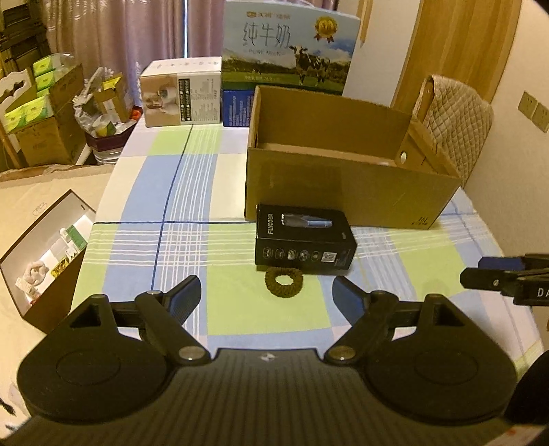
Query: If both were moved onto an empty tray, which would take up more of its surface, the brown cardboard box near (364,178) or the black product box near (305,239)?
Result: the brown cardboard box
Query: Compared with the brown cardboard box near (364,178), is the black product box near (305,239) the object that calls for a wider grip from the robot hand?
Result: no
